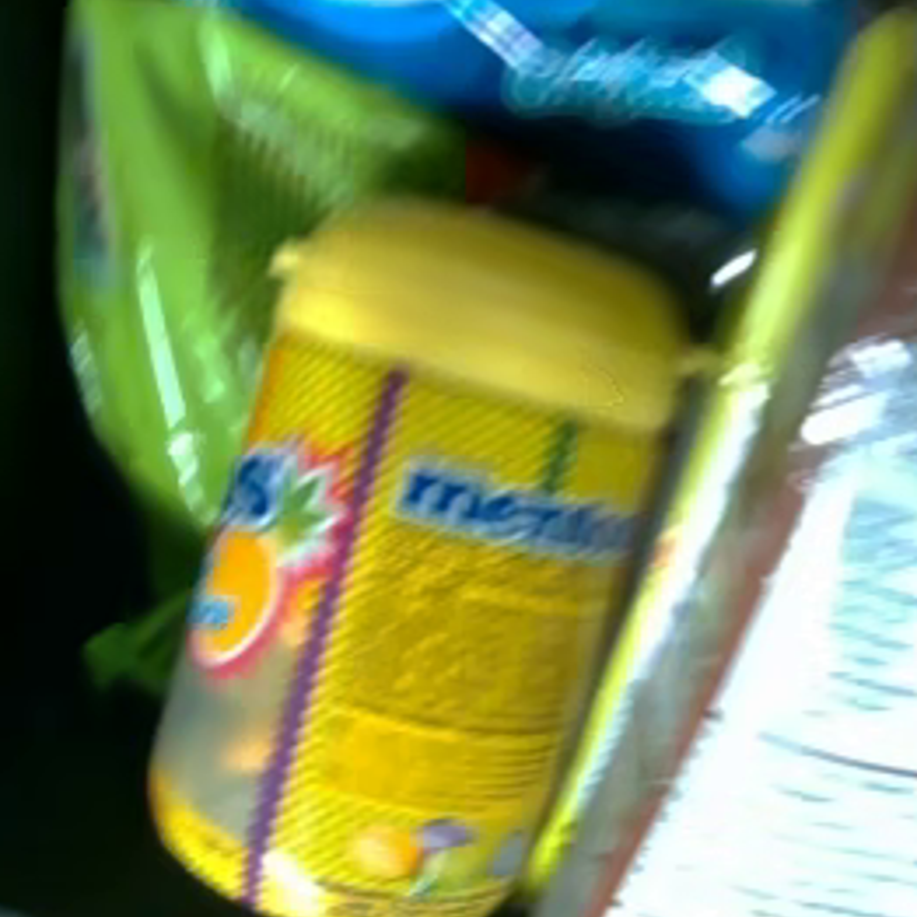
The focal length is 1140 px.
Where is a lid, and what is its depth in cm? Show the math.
Position in the image: (432, 285)
Endpoints: (296, 243), (685, 361)
Size in pixels = sqrt((685 - 296)**2 + (361 - 243)**2) = 407 px
Real size ~ 5.1 cm
Depth = focal length * real size / size in pixels = 1140 * 5.1 / 407 = 14.3 cm
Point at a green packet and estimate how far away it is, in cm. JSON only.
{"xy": [229, 138], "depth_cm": 16.1}
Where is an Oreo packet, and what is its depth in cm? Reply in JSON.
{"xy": [610, 22], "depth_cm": 14.4}
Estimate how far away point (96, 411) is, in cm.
20.2
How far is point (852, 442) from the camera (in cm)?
10.5
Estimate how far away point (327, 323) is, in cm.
13.9
